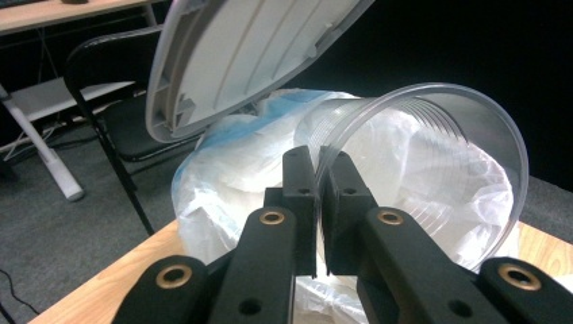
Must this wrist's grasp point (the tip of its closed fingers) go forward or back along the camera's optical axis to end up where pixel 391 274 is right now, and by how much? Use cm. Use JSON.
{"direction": "back", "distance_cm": 5.5}

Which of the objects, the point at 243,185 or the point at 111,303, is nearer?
the point at 243,185

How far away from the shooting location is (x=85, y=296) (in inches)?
15.26

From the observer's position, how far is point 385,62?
134.0 centimetres

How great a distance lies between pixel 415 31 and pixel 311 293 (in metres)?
1.312

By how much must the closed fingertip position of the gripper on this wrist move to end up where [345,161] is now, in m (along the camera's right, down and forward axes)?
(0.011, -0.008, -0.008)

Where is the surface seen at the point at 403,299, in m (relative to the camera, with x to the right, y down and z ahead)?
(0.022, 0.025, 0.054)

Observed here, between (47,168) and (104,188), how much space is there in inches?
13.88

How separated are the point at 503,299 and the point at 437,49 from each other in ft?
4.432

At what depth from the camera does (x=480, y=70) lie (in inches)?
44.45

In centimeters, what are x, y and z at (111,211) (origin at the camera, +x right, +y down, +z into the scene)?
(-77.6, 21.7, 129.2)

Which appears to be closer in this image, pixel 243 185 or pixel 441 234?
pixel 441 234

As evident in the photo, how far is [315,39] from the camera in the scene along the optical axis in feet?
0.817

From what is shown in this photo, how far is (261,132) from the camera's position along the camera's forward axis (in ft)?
0.814

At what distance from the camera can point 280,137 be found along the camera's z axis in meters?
0.258

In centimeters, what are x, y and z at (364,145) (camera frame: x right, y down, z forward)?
(5.3, -1.2, 20.2)

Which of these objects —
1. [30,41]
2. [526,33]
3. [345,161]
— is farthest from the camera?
[30,41]

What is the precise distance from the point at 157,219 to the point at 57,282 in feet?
1.279

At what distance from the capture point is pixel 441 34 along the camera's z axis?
114.0 centimetres

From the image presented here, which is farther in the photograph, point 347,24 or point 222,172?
point 347,24

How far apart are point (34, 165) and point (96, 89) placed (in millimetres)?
515

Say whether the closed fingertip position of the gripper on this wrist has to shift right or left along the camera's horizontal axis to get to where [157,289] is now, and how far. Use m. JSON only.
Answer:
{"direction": "left", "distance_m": 0.033}

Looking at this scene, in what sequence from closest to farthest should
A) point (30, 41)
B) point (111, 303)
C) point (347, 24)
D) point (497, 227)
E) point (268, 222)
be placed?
point (268, 222), point (497, 227), point (347, 24), point (111, 303), point (30, 41)

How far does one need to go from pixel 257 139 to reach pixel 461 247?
0.538 ft

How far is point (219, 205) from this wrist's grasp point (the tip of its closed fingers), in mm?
94

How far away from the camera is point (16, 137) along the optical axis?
1563 mm

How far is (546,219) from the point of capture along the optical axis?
1.148 metres
